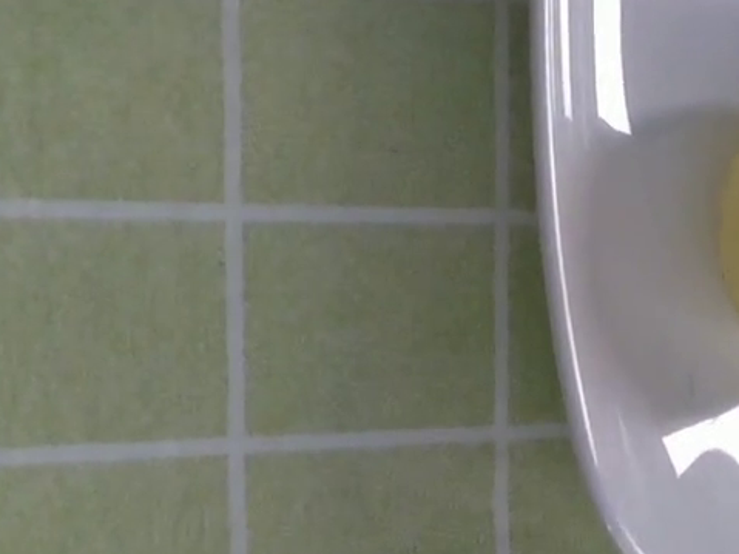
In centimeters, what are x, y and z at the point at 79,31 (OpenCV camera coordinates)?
(-4.6, -3.9, 23.2)

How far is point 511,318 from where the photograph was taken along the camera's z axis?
10.01 inches

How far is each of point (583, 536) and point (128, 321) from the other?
0.093 m

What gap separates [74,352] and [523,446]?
82 millimetres

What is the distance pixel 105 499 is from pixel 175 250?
4.3cm

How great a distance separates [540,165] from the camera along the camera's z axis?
245 millimetres

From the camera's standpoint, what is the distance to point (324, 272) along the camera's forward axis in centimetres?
24.4

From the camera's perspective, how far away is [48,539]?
0.767ft

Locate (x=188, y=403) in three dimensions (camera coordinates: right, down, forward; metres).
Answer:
(-0.030, 0.021, 0.239)

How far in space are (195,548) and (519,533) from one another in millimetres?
60

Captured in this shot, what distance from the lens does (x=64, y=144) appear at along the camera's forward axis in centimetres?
23.2

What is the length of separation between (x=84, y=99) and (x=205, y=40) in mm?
22

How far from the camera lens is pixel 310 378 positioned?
0.244 meters

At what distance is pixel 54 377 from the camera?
233mm

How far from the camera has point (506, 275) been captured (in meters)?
0.253

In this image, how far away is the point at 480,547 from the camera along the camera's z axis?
10.02 inches

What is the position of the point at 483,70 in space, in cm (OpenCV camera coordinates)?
(2.0, -3.7, 25.0)
